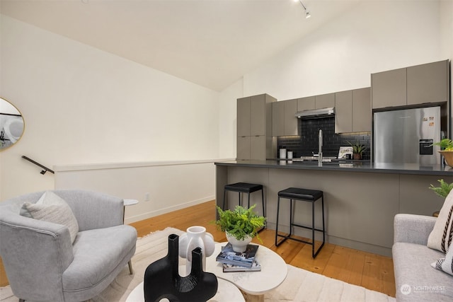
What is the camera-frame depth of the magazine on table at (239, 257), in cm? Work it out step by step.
Edge pixels: (217, 255), (254, 261)
Physical size parallel to the image plane ≈ 23.2 cm
Size in the image = √((254 - 217)² + (261 - 255)²) = 37 px
Focal length ≈ 210 px
Depth = focal length · physical size / size in the image = 210 · 23.2 / 37 = 131.7 cm
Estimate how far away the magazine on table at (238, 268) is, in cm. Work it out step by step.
Edge pixels: (222, 266), (260, 265)
Physical size parallel to the image plane ≈ 22.2 cm
Size in the image = √((260 - 222)² + (266 - 265)²) = 38 px
Depth = focal length · physical size / size in the image = 210 · 22.2 / 38 = 122.7 cm
